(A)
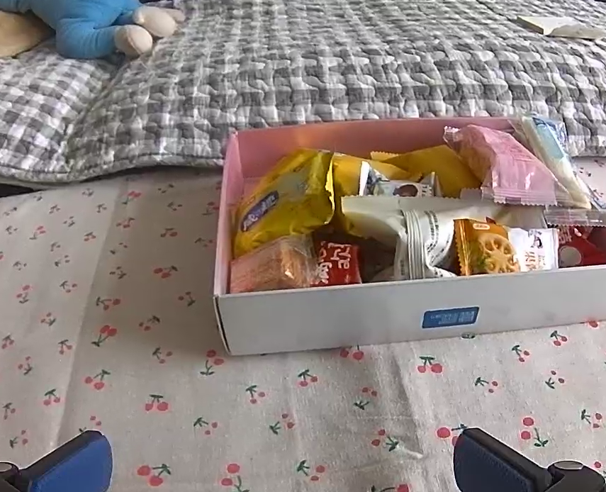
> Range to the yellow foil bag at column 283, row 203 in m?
approximately 0.316 meters
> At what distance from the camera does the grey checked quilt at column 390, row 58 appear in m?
approximately 0.480 meters
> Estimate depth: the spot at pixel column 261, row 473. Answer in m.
approximately 0.235 meters
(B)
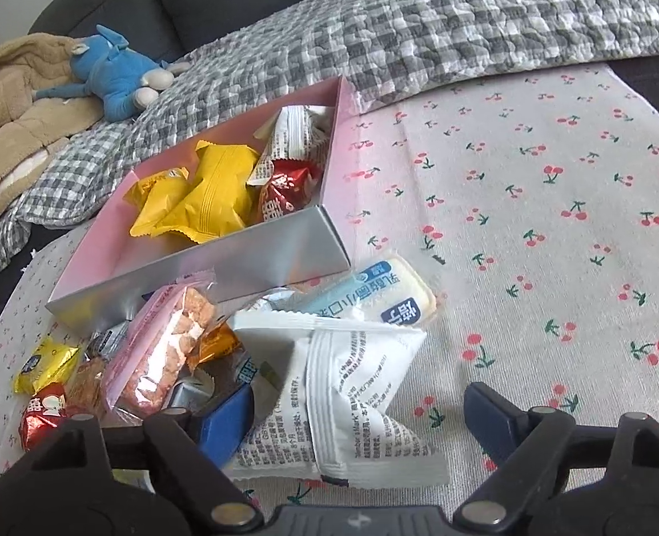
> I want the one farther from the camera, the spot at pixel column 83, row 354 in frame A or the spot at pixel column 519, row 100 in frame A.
the spot at pixel column 519, row 100 in frame A
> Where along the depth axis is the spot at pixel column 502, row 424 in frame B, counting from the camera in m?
approximately 0.097 meters
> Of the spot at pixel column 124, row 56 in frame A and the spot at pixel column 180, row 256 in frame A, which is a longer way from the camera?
the spot at pixel column 124, row 56 in frame A
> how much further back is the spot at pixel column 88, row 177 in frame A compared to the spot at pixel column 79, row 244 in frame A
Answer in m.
approximately 0.059 meters
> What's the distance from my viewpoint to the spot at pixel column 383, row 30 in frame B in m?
approximately 0.350 meters
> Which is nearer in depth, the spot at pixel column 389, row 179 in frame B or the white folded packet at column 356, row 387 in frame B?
the white folded packet at column 356, row 387 in frame B
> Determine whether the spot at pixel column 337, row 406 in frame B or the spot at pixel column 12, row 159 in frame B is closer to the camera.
the spot at pixel column 337, row 406 in frame B
